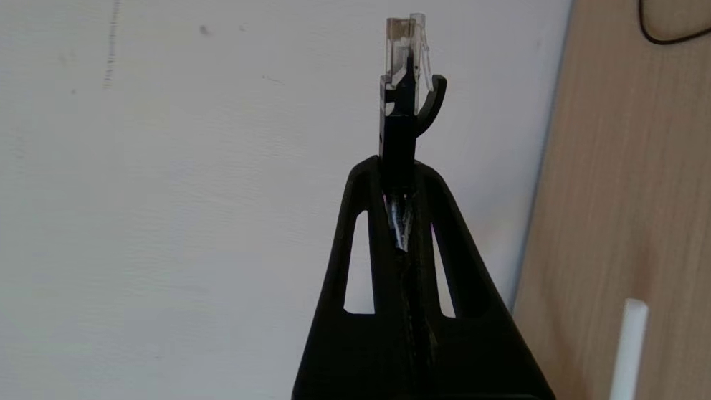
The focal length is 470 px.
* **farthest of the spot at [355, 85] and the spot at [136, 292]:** the spot at [355, 85]
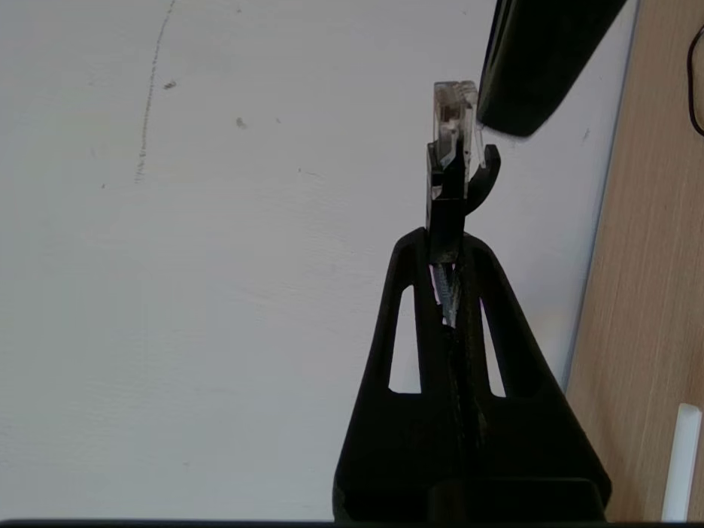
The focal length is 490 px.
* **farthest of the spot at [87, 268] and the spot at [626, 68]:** the spot at [626, 68]
